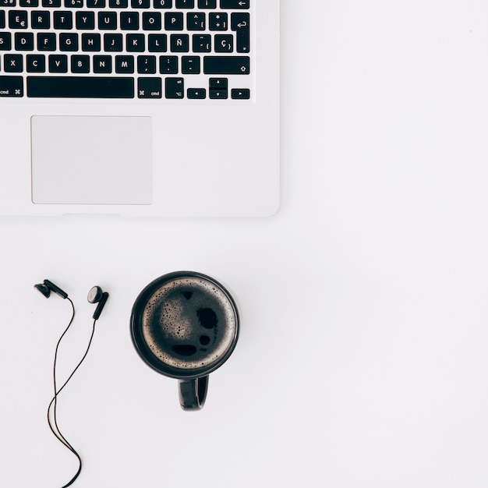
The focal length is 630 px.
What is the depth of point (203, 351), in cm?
54.4
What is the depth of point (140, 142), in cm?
54.7
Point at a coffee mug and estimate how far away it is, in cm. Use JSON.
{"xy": [185, 330], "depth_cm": 54.7}
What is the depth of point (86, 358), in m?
0.58
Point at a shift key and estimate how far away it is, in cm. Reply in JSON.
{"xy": [226, 65], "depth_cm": 53.7}
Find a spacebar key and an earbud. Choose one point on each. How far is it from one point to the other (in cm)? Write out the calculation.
Spacebar key: pixel (80, 87), depth ≈ 53.6 cm
Earbud: pixel (50, 288), depth ≈ 56.3 cm
Gap in the image plane ≈ 17.5 cm
Depth gap = 56.3 − 53.6 = 2.7 cm
Straight-line distance = √(gap in the image plane² + depth gap²) = √(17.5² + 2.7²) = 17.7 cm
